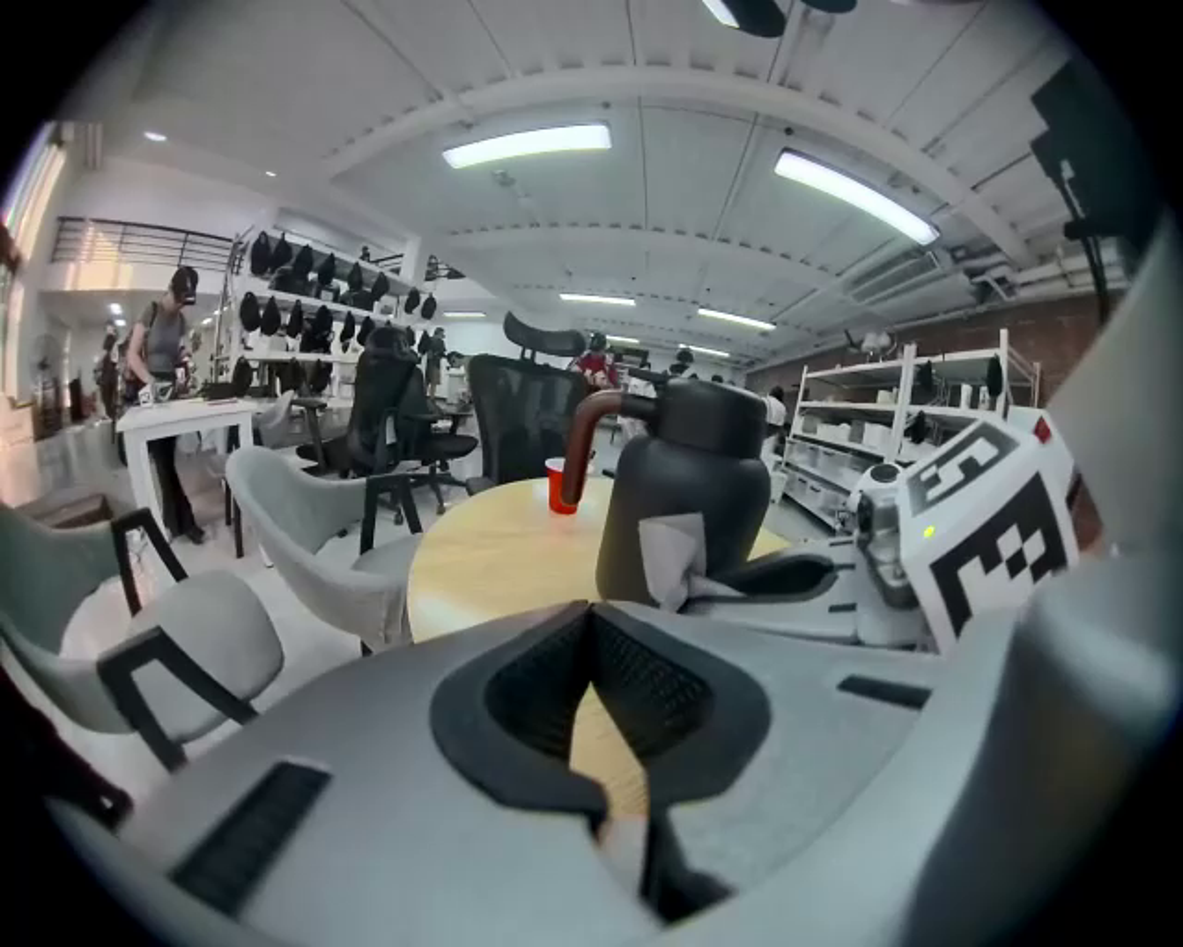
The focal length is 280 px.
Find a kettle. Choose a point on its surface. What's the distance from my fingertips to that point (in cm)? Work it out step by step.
Where the fingertips would meet: at (608, 592), depth: about 11.0 cm
Kettle: at (695, 461), depth: about 18.4 cm
Forward = object depth - fingertip depth = 18.4 - 11.0 = 7.4 cm
Right of the fingertips: about 6.5 cm
Down from the fingertips: about -5.5 cm
Straight-line distance = sqrt(forward^2 + right^2 + down^2) = sqrt(7.4^2 + 6.5^2 + (-5.5)^2) = 11.3 cm
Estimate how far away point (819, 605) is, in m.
0.098
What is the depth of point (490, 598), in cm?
24.6
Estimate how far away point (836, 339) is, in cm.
335.4
